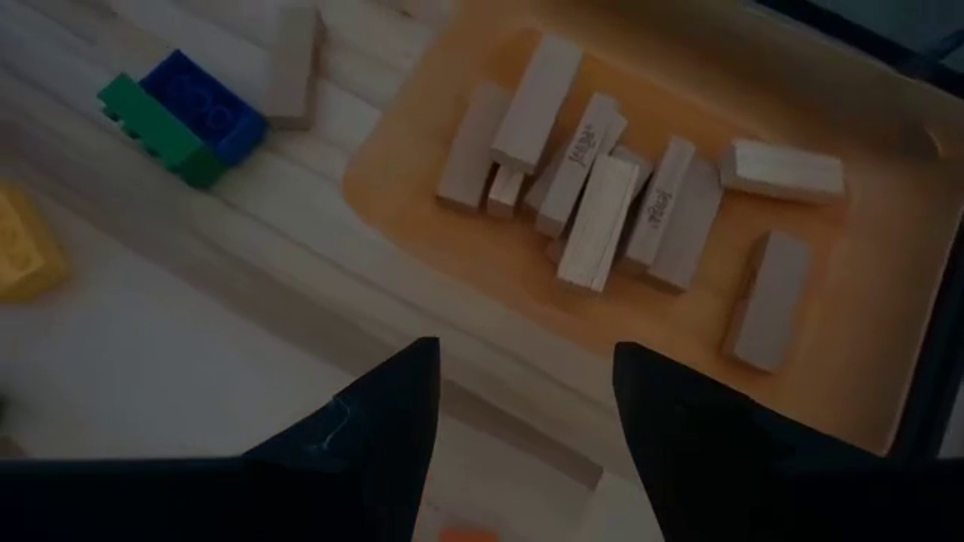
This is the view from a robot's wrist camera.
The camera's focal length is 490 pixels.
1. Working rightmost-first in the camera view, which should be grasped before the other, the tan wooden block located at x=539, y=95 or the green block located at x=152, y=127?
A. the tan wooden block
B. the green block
A
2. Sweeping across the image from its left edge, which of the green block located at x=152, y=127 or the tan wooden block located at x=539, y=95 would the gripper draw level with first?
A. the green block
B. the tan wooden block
A
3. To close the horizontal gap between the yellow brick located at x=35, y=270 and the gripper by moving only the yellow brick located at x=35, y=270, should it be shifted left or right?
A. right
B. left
A
